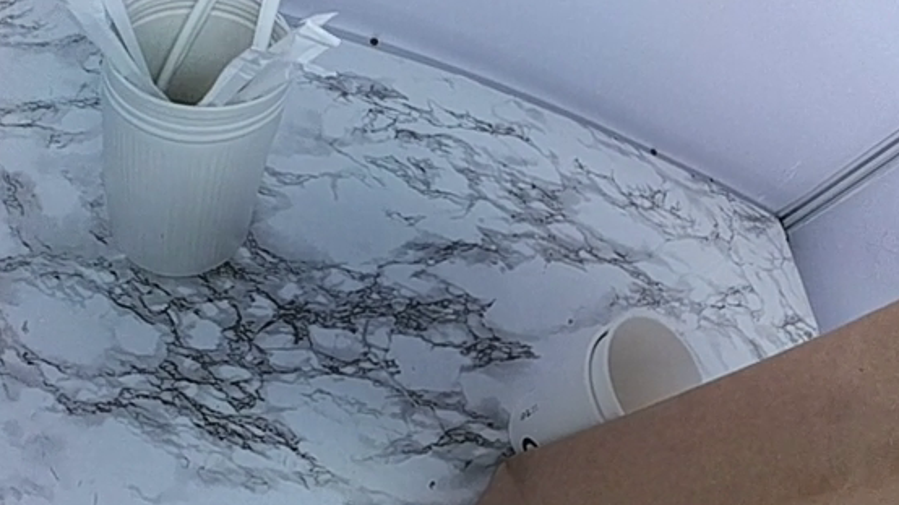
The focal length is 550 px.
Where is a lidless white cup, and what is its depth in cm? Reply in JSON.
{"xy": [636, 364], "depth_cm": 35.3}
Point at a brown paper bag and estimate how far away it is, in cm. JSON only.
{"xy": [849, 461], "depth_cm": 14.7}
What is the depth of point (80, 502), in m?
0.23
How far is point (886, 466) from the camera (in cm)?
13.5
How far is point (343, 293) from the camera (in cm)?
37.8
